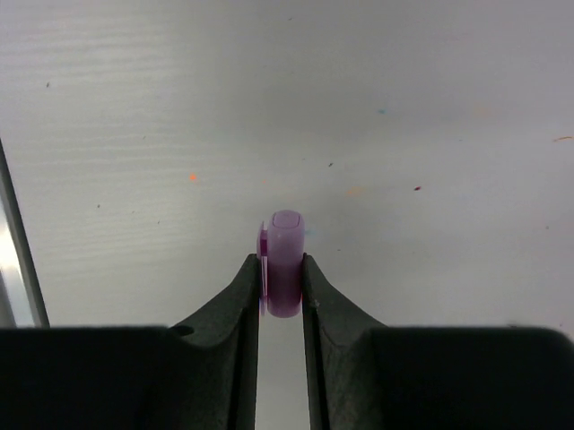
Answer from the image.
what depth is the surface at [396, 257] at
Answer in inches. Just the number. 8
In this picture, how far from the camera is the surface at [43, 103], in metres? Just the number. 0.15
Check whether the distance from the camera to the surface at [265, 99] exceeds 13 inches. nope
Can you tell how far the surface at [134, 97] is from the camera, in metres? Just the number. 0.16
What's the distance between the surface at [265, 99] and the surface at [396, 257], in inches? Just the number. 4
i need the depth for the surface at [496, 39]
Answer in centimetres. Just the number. 18
